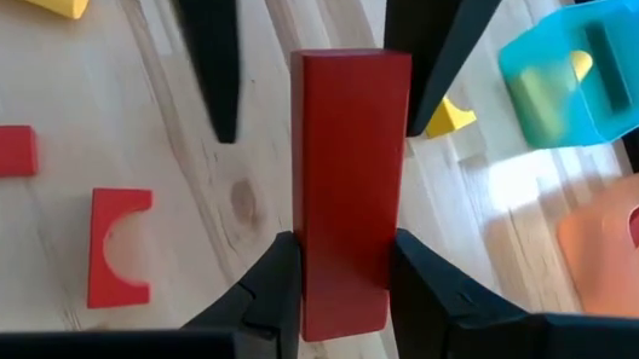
Input: Which of these two is further from the camera: point <577, 289>, the raised red bar at <349, 181>? Return JSON.
Output: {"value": "point <577, 289>"}
Input: How far is the raised red bar at <349, 181> from point <634, 63>, in inches? Return JSON.
Output: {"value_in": 20.8}
Input: Does point <467, 142> fall at a range of less than 20 in from the camera? Return JSON.
Output: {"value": true}
Input: What distance is there between point <467, 142> and point <547, 183>, in inches? Return JSON.
Output: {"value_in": 4.5}
Input: Point <435, 224> — depth, in inches? Return JSON.
Output: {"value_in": 13.2}
Input: What's the depth of point <547, 183> in this frame, in inches? Return JSON.
Output: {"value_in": 16.3}
Input: point <29, 261> vs point <634, 63>, which is further away
Return JSON.
Output: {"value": "point <634, 63>"}
Input: How far off is point <409, 82> from whoever took this picture, in inches? Return JSON.
Output: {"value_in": 3.5}
